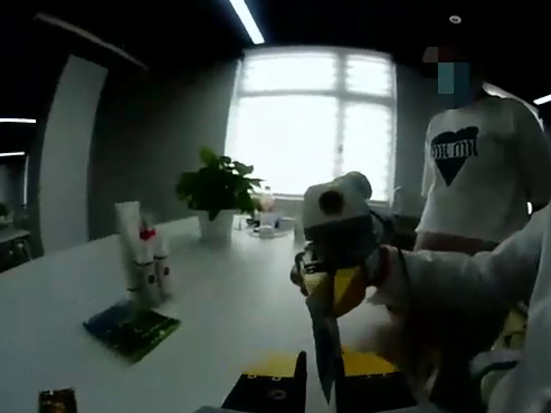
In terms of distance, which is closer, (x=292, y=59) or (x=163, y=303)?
(x=163, y=303)

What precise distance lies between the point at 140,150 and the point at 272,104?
5.368 feet

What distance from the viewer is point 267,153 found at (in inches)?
95.23

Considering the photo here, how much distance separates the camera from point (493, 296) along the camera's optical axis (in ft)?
0.731

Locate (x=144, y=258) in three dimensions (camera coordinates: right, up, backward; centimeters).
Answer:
(-23.1, -7.9, -36.1)

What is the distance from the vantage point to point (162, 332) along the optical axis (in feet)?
0.942

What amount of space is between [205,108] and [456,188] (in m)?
2.543

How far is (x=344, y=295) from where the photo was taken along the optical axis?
0.176 metres

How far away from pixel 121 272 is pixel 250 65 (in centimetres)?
259.6

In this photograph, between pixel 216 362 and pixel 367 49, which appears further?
pixel 367 49

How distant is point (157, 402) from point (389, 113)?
8.943 feet

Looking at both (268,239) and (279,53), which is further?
(279,53)

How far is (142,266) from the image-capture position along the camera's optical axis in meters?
0.356

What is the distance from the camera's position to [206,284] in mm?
494

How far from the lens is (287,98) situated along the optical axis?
7.749 feet

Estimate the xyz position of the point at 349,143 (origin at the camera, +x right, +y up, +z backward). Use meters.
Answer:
(0.735, 0.670, -2.307)

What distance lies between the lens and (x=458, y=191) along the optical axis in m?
0.431
